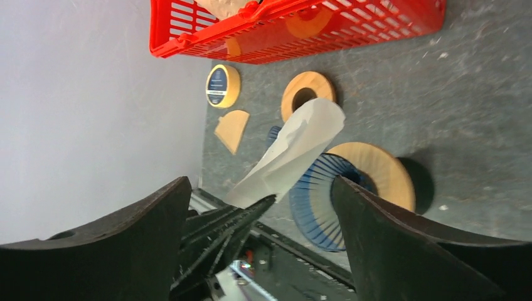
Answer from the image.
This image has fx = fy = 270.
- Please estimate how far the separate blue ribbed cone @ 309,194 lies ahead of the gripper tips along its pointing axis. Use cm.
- 7.7 cm from the fingertips.
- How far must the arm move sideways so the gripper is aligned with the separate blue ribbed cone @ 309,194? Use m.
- 0.054 m right, more or less.
